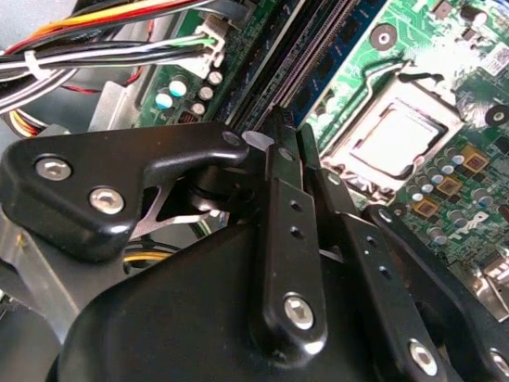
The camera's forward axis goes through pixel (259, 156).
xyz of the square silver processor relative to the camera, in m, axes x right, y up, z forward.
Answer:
[0.073, 0.017, 0.180]
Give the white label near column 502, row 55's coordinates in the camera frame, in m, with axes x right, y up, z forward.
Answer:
[0.110, 0.046, 0.165]
